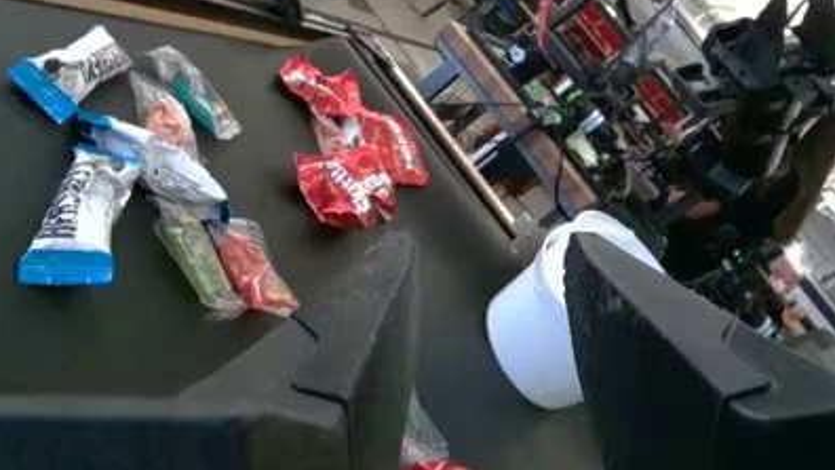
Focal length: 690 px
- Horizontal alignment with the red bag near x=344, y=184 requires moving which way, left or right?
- The red bag near x=344, y=184? left.
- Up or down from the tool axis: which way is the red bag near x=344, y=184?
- The gripper should go down.
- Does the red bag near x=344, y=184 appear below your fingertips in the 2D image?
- No.
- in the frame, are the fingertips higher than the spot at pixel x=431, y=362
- Yes.
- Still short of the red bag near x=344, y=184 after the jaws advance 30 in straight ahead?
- no
